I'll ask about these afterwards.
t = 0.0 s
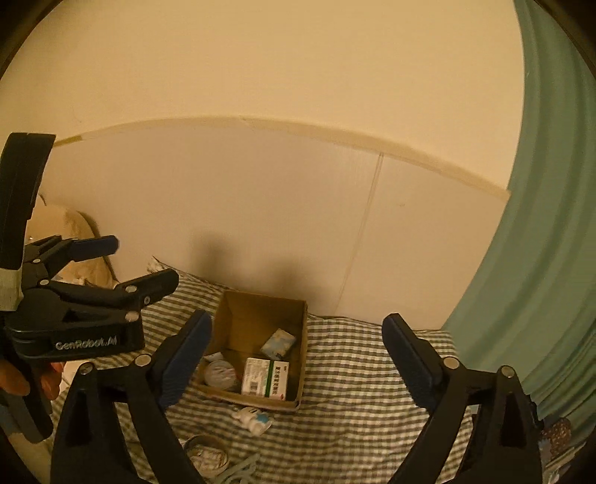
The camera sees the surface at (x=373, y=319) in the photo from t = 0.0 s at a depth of 57 cm.
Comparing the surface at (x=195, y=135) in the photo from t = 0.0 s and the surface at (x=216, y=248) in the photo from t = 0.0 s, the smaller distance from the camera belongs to the surface at (x=195, y=135) in the photo from t = 0.0 s.
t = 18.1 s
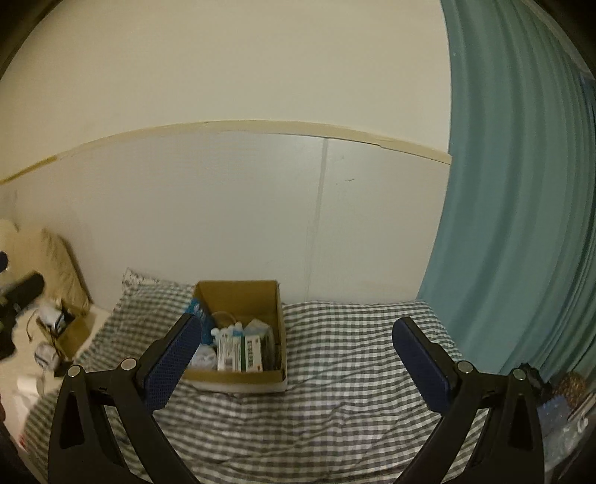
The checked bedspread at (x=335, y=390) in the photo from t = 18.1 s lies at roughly 37 cm from the camera.
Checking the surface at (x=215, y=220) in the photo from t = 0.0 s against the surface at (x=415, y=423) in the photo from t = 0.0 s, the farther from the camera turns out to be the surface at (x=215, y=220) in the photo from t = 0.0 s.
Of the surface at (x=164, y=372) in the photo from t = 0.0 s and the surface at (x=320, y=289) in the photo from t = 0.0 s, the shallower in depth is the surface at (x=164, y=372) in the photo from t = 0.0 s.
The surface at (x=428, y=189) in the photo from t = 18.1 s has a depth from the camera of 49 cm.
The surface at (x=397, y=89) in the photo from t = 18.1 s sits 39 cm from the camera.
